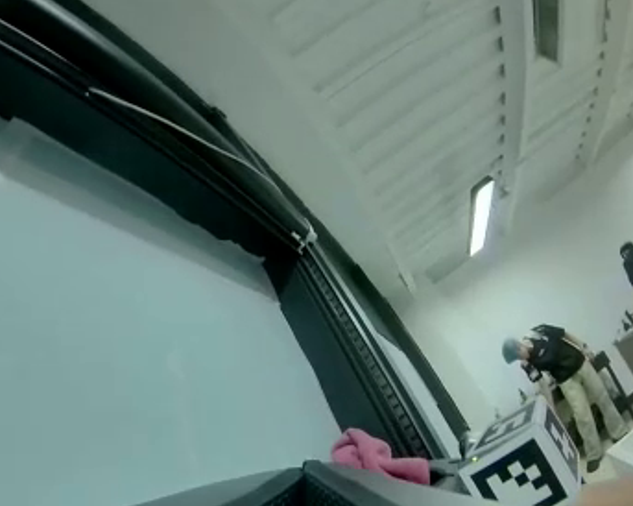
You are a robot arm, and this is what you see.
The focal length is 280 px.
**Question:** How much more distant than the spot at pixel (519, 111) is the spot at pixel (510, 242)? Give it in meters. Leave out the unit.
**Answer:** 1.23

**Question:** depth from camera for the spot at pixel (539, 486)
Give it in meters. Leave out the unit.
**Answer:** 0.11

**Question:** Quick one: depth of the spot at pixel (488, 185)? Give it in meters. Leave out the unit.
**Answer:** 2.01

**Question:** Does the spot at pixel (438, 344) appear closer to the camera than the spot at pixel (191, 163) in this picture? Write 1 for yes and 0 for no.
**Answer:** 0

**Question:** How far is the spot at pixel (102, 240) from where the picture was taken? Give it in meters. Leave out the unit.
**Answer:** 0.21

